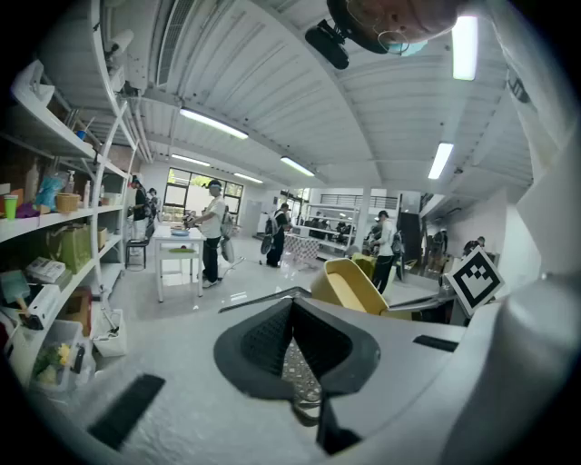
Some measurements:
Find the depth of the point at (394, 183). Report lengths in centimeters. The point at (394, 183) sits about 327.5 centimeters away.
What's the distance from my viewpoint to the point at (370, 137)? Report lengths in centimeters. Close to 191.5 centimeters.
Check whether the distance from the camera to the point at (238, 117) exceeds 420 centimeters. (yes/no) no
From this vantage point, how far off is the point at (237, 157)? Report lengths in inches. Approximately 142.5 inches.
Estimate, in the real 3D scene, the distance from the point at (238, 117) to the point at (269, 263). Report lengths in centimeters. About 311.5 centimeters.
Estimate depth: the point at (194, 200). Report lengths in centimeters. That's 426.3 centimeters.
